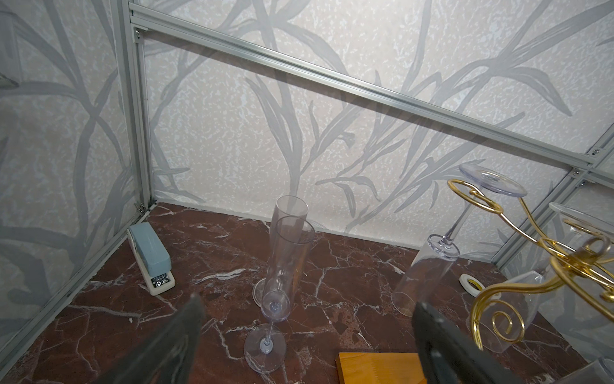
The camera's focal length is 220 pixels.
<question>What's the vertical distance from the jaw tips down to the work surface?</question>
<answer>The tips are 12.3 inches up.</answer>
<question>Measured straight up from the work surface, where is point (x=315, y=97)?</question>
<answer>Its height is 13.2 inches.</answer>
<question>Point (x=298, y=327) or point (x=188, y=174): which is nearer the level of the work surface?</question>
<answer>Point (x=298, y=327) is lower.</answer>
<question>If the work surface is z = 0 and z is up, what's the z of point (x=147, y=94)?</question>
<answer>It's 9.6 inches up.</answer>
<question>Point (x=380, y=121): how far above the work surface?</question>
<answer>It's 12.8 inches up.</answer>
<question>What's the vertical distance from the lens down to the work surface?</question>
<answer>The camera is at 15.7 inches.</answer>
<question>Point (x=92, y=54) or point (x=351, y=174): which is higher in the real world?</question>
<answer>Point (x=92, y=54) is higher.</answer>
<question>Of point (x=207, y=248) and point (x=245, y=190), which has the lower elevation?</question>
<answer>It's point (x=207, y=248).</answer>
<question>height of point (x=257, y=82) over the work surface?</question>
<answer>It's 13.0 inches up.</answer>
